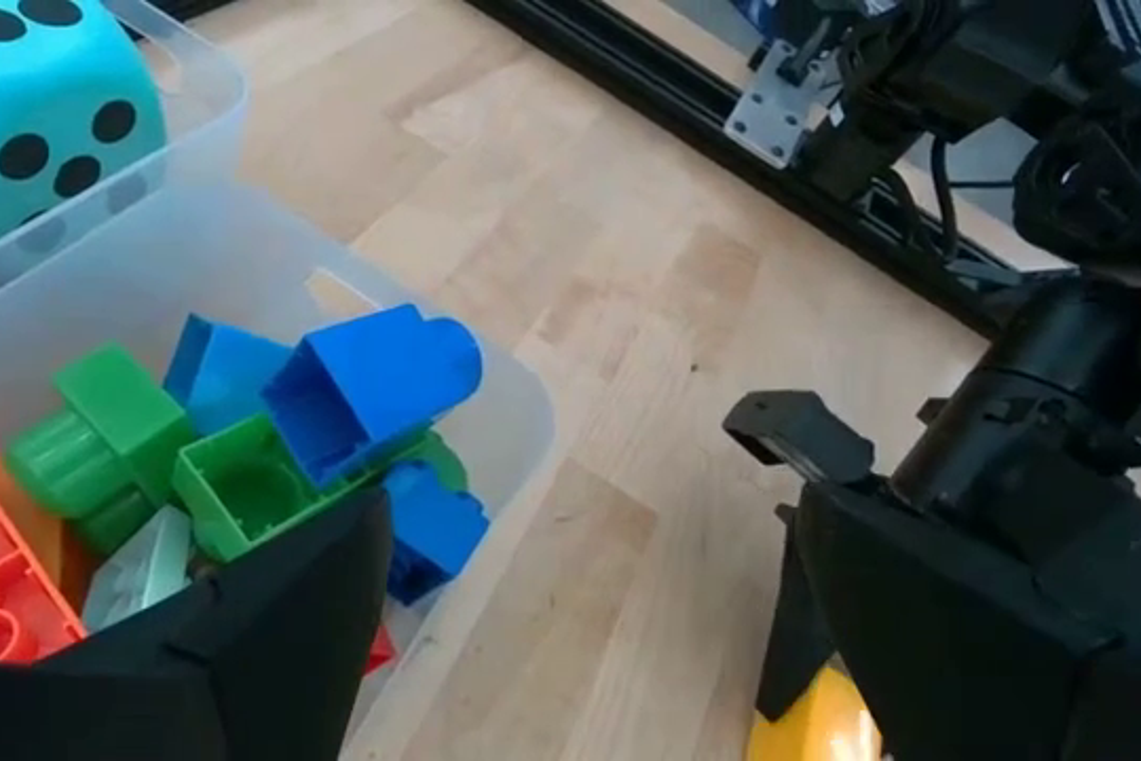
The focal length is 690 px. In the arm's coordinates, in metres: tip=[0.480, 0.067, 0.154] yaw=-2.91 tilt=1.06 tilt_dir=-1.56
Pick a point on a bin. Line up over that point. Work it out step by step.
Bin: pixel (478, 432)
Spot straight below the gripper: (388, 718)
Error right in the image ~ 0.023 m
Error up in the image ~ 0.114 m
Image right, in the arm's axes = (cos(yaw), sin(yaw)) = (cos(-2.91), sin(-2.91)) = (-0.973, -0.230)
Image up, in the arm's axes = (-sin(yaw), cos(yaw)) = (0.230, -0.973)
Move = error right * image right + error up * image up = 0.023 * (-0.973, -0.230) + 0.114 * (0.230, -0.973) = (0.004, -0.116) m
Target = tip + move = (0.480, 0.067) + (0.004, -0.116) = (0.484, -0.049) m
Length of the move = sqrt(0.004**2 + (-0.116)**2) = 0.116 m
Lined up before the move (within 0.02 m)? 0.116 >= 0.02, so no
